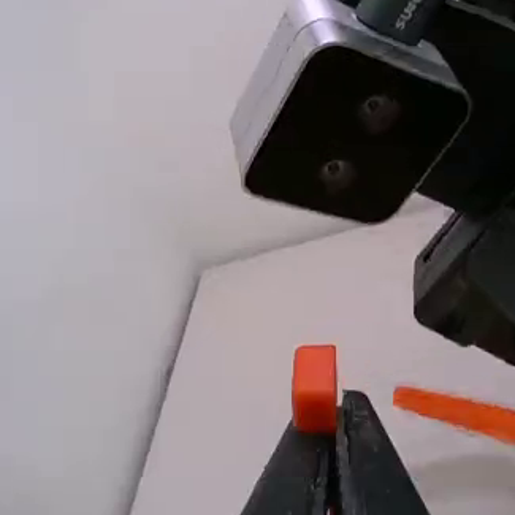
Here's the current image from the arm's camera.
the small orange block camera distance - 3.1 in.
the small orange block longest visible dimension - 0.4 in.
